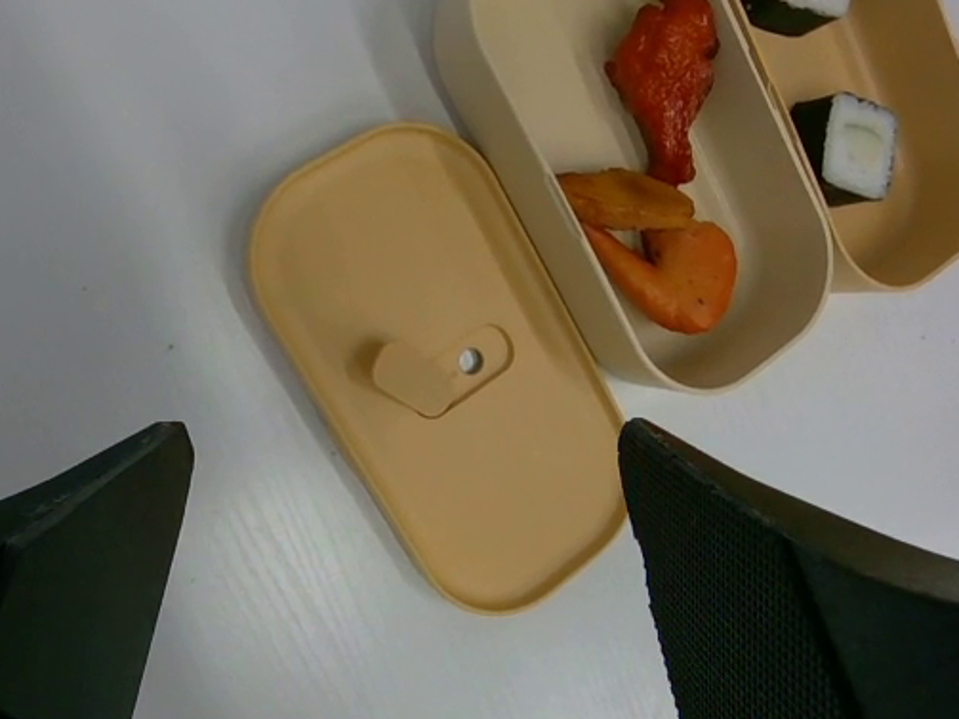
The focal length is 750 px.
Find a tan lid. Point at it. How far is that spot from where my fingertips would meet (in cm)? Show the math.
Where the fingertips would meet: at (397, 440), depth ≈ 14.9 cm
Tan lid: at (410, 304), depth ≈ 27.6 cm
Ahead = object depth − fingertip depth = 27.6 − 14.9 = 12.7 cm
Right of the fingertips ≈ 0.6 cm
Down from the fingertips ≈ -3.4 cm
Distance = √(ahead² + right² + down²) = √(12.7² + 0.6² + (-3.4)²) = 13.2 cm
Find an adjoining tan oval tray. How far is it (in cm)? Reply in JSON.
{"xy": [893, 52], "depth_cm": 33.2}
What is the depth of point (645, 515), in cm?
13.4
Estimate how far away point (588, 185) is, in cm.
27.6
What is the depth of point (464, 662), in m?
0.291
